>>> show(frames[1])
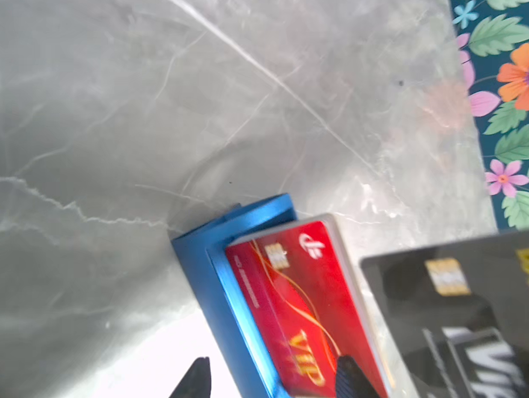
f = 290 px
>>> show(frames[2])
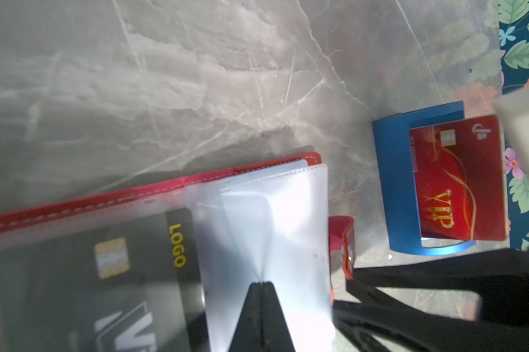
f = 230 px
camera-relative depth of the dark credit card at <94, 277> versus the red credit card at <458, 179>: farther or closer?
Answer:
closer
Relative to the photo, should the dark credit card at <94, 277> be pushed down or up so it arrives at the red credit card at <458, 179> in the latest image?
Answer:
up
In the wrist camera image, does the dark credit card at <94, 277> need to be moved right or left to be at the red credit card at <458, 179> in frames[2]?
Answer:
right
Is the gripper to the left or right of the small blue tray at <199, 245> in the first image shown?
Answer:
right
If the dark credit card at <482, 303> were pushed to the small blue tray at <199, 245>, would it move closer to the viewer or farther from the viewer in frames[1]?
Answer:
farther
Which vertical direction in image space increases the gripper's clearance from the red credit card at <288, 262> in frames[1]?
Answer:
down
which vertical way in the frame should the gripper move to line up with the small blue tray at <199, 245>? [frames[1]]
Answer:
up
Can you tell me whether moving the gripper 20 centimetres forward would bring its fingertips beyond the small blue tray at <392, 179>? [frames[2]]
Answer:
yep
